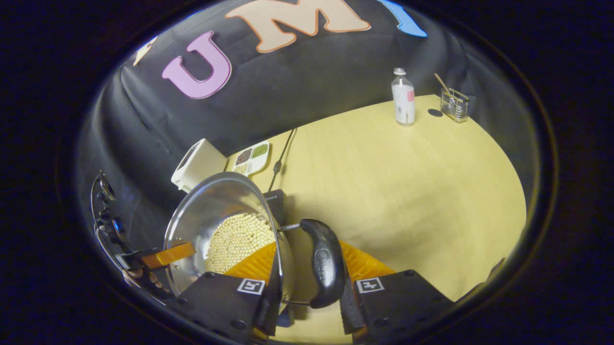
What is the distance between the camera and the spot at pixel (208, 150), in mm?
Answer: 498 mm
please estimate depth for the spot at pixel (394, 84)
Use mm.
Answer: 275 mm
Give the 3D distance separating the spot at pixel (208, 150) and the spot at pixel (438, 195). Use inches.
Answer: 28.3 in
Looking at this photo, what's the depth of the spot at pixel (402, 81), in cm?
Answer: 25.5 cm
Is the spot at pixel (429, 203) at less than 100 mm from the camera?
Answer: Nope
